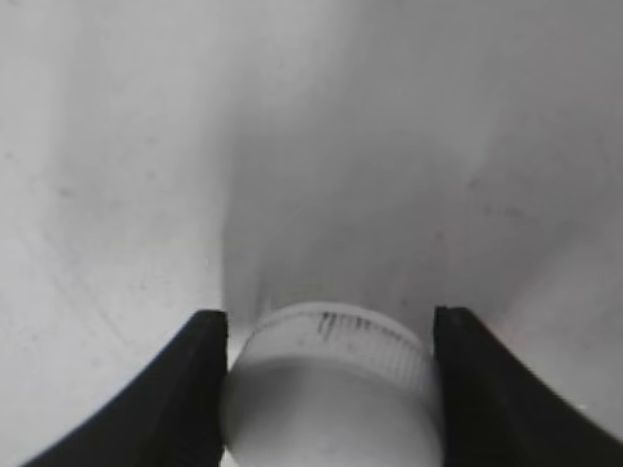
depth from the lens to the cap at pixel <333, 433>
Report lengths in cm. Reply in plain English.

The cap at pixel <333, 433> lies at roughly 10.4 cm from the camera.

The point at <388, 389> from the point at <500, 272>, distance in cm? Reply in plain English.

The straight-line distance between the point at <388, 389> and the point at <500, 272> is 3.4 cm.

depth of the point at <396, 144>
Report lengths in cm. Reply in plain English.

From the viewpoint of this photo, the point at <396, 144> is 11.0 cm away.

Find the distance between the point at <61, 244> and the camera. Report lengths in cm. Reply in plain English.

Measured from the camera, the point at <61, 244> is 12.6 cm away.

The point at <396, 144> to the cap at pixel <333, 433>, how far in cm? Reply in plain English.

The estimated distance from the cap at pixel <333, 433> to the point at <396, 144> is 5.0 cm.

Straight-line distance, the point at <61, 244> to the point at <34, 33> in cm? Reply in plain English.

The segment joining the point at <61, 244> and the point at <34, 33> has a length of 4.0 cm.

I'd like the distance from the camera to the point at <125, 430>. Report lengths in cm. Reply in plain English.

From the lens, the point at <125, 430> is about 8.1 cm away.

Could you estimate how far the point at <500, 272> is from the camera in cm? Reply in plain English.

The distance from the camera to the point at <500, 272> is 11.8 cm.

